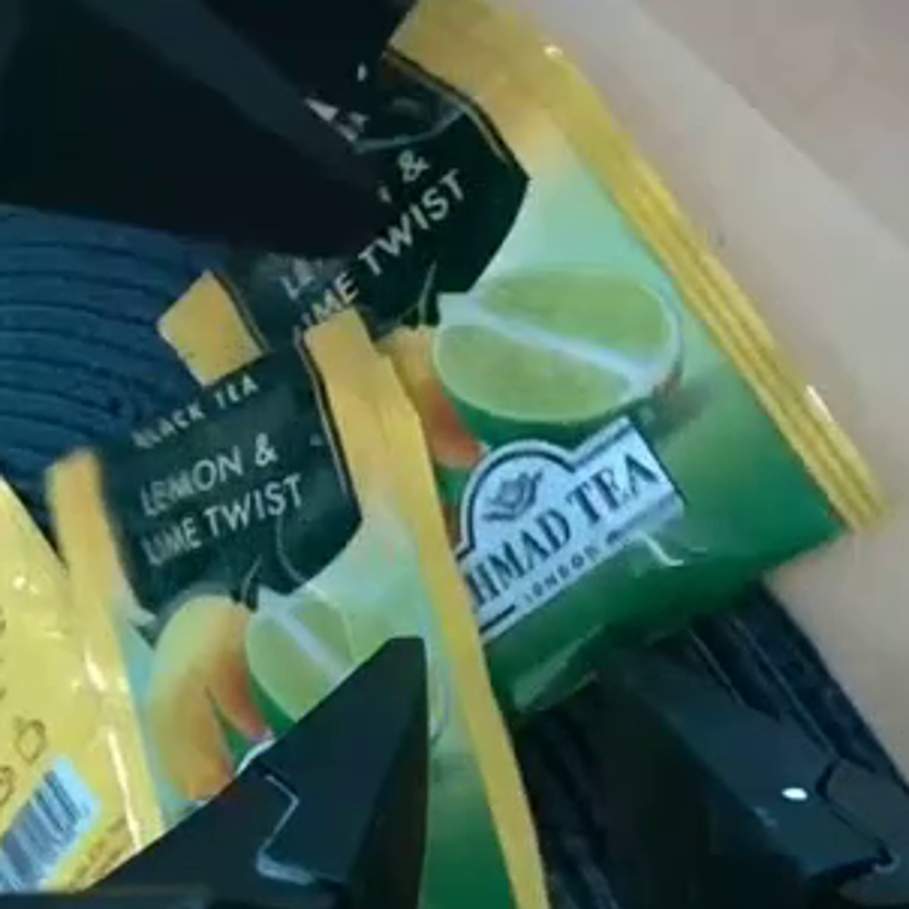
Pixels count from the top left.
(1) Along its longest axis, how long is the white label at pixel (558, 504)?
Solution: 1 in
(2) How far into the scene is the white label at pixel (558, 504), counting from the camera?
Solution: 4 in
